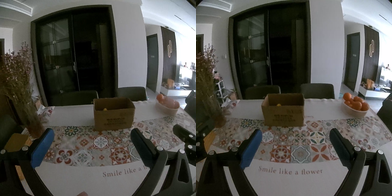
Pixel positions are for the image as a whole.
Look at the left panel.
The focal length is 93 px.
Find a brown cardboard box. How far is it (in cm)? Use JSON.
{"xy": [113, 114], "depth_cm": 48.6}
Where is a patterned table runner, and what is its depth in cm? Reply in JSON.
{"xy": [93, 144], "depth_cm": 45.8}
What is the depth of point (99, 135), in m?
0.52
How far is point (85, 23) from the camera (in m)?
1.24
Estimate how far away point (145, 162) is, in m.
0.07
